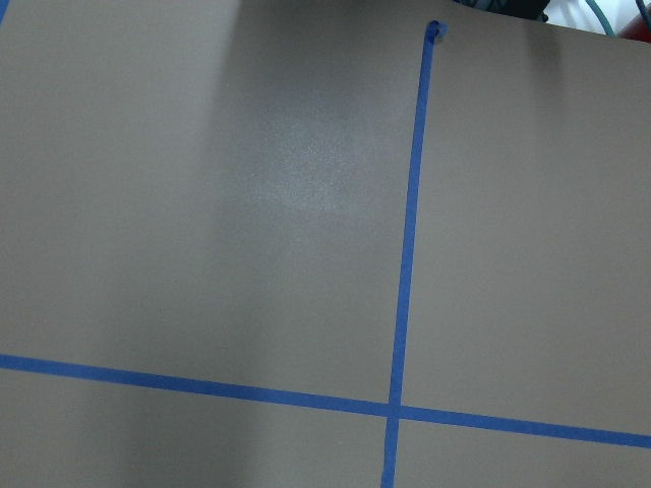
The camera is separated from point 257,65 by 44 centimetres.
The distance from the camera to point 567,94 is 46 centimetres.
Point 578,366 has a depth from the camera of 40 centimetres.
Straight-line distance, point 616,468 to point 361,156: 34 centimetres.
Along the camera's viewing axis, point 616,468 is 38 centimetres out.
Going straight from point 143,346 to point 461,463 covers 27 centimetres.
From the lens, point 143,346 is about 37 centimetres away.
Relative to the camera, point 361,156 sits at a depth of 43 centimetres.
